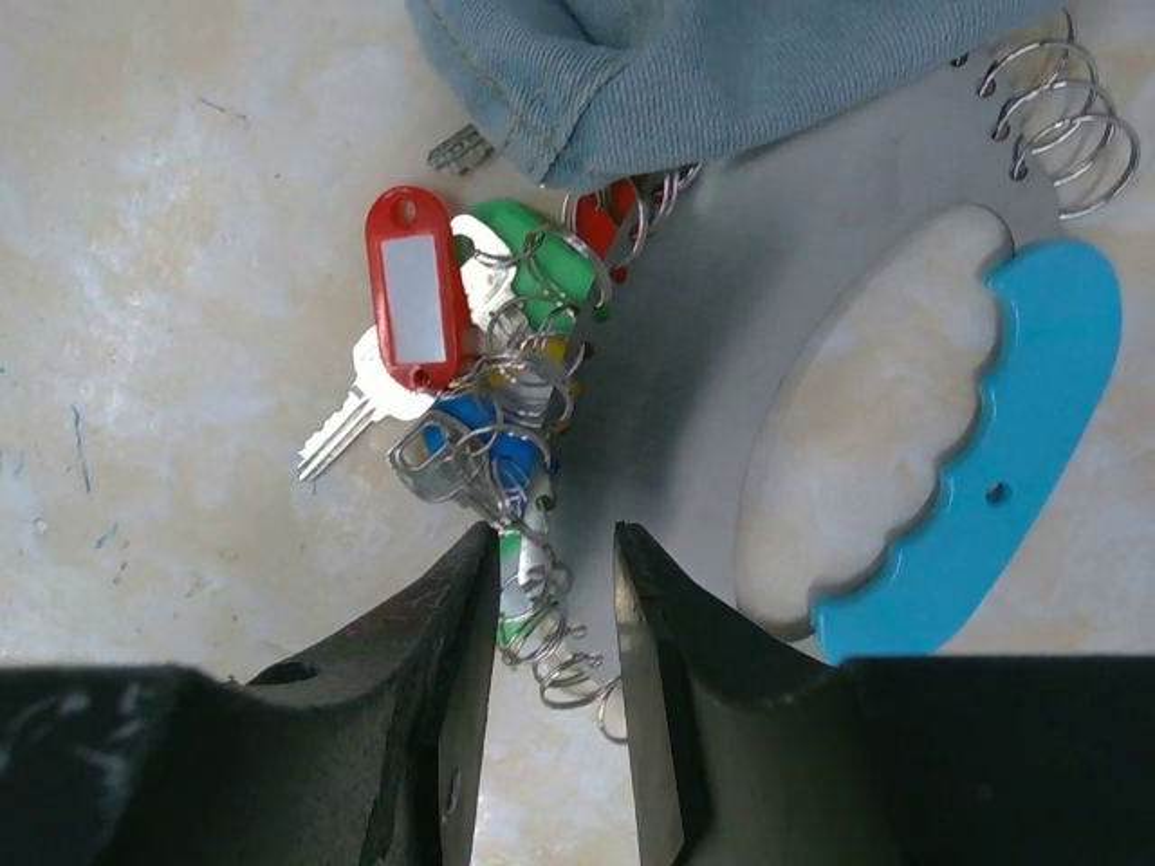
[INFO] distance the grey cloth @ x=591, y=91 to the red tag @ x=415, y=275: 6.0 cm
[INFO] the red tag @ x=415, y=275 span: 4.8 cm
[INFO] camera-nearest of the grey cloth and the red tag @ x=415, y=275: the grey cloth
